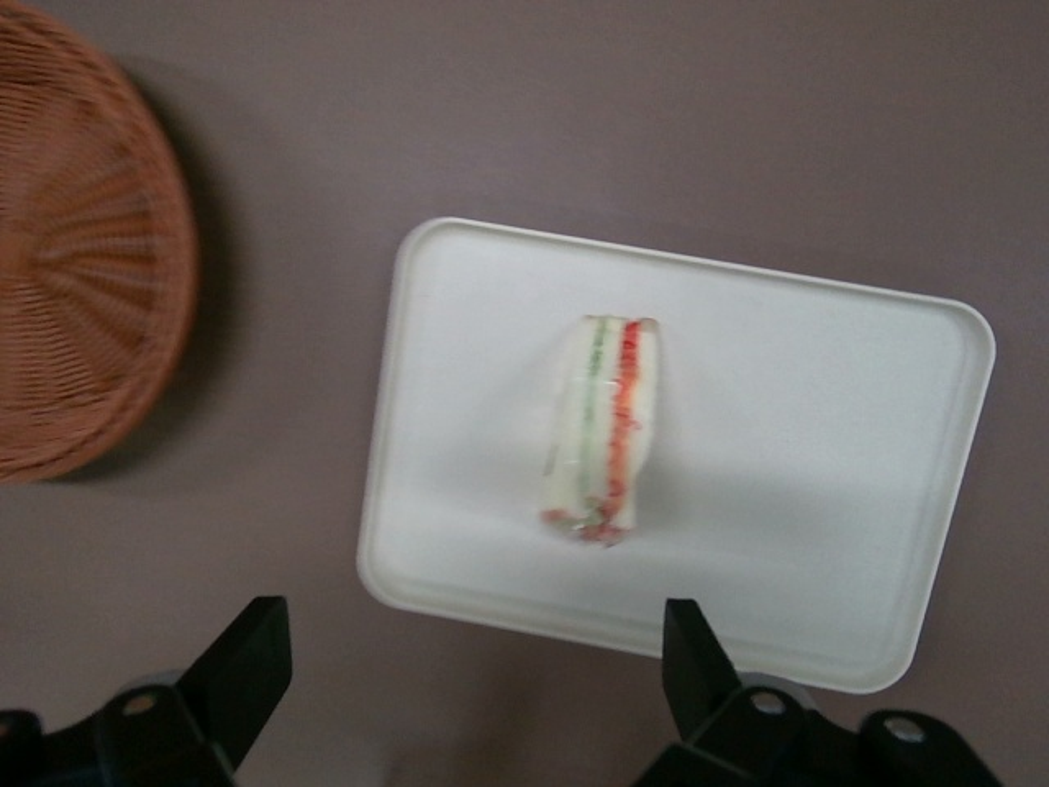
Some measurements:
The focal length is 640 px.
The estimated length of the sandwich is 147 mm.
The span of the sandwich from edge to edge is 63 mm.
